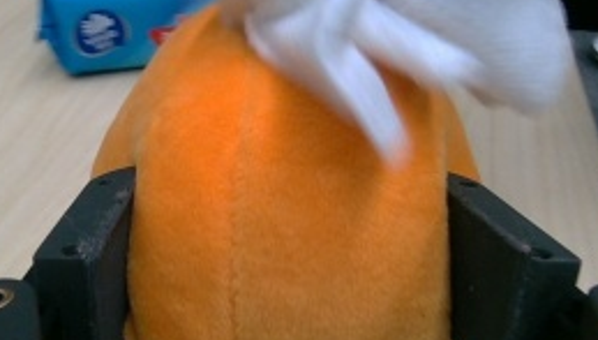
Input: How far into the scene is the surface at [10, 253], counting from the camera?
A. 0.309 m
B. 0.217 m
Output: B
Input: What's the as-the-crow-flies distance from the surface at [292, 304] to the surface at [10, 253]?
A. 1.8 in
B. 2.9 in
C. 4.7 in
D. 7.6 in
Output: D
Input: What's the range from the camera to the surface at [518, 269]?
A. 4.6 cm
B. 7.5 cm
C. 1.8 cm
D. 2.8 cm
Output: B
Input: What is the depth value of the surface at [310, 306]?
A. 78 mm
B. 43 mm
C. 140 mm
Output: A
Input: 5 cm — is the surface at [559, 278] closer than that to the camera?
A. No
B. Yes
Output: A
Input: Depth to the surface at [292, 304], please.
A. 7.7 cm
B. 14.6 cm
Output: A
